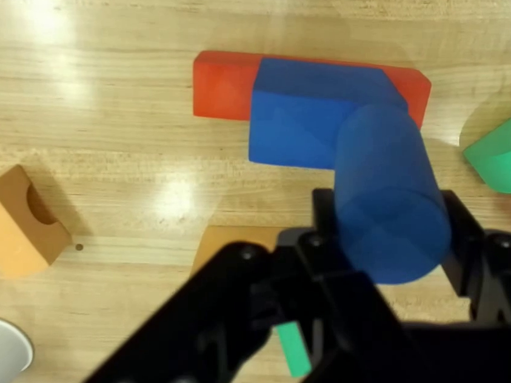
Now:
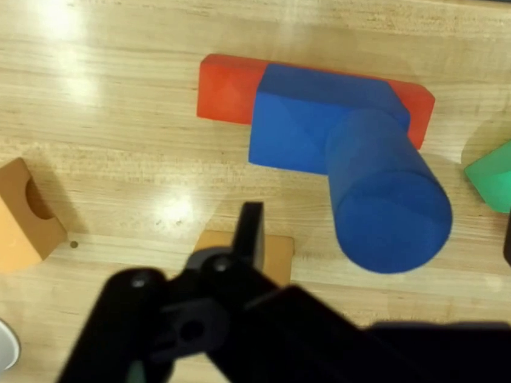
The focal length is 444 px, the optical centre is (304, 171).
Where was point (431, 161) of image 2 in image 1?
[430, 145]
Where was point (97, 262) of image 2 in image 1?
[103, 262]
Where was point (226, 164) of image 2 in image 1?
[225, 160]
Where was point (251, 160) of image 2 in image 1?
[251, 159]
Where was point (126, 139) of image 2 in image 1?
[124, 140]
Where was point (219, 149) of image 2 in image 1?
[217, 146]
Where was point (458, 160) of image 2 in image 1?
[456, 143]
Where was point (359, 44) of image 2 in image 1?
[352, 32]
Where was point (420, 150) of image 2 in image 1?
[418, 135]
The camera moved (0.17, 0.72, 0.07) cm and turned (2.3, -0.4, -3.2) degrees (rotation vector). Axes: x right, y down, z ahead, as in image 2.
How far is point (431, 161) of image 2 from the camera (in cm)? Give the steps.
Same point in image 1: (430, 145)
Lens distortion: small
Corrected for the turn = (430, 145) rotated by (-2.3, 0.4, 3.2) degrees = (434, 170)
Parallax in y = 170 − 161 = 9 px, too small to triangulate
Estimated depth ≈ 33.5 cm
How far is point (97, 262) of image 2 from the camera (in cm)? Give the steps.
Same point in image 1: (103, 262)
Lens distortion: small
Corrected for the turn = (103, 262) rotated by (-2.3, 0.4, 3.2) degrees = (100, 269)
Parallax in y = 269 − 262 = 7 px, too small to triangulate
Estimated depth ≈ 38.1 cm
